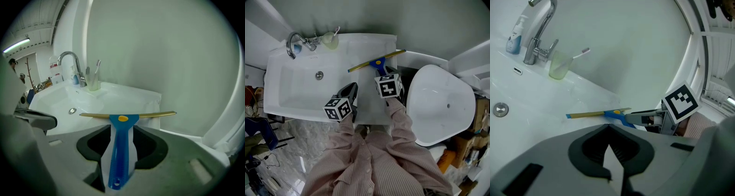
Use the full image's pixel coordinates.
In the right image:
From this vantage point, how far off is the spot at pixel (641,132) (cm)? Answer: Roughly 8.4 cm
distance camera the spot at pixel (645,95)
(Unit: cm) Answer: Roughly 72.6 cm
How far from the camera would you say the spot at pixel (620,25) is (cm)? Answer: Roughly 34.7 cm
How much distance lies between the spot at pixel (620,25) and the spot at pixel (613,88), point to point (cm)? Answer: Roughly 47.5 cm
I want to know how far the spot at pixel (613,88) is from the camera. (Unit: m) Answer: Roughly 0.556 m
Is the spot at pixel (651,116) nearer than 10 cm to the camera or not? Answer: Nope
